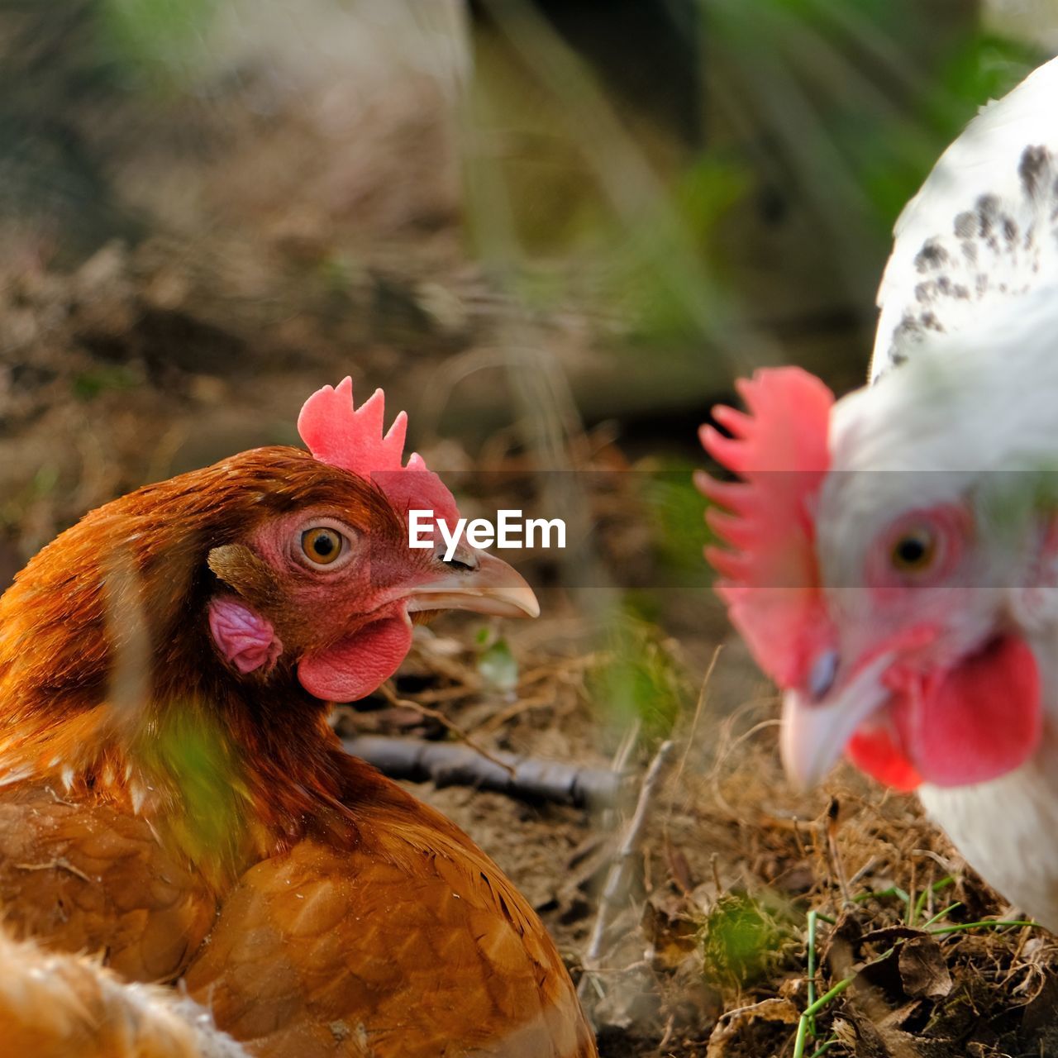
### Measure the width of the twig on ground seen at 488,771 from the image. Measure in millimetres.
9

### What's the camera depth reading for the twig on ground seen at 488,771? Measure in millimetres.
486

